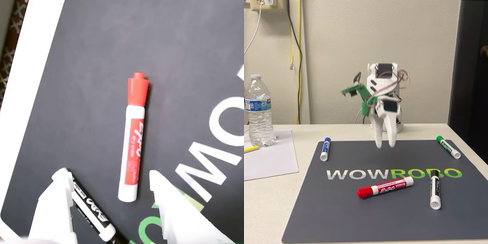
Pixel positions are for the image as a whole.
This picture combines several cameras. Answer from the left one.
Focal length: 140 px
the red marker at pixel (132, 144) longest visible dimension:
15cm
the red marker at pixel (132, 144) grip opening:
2cm
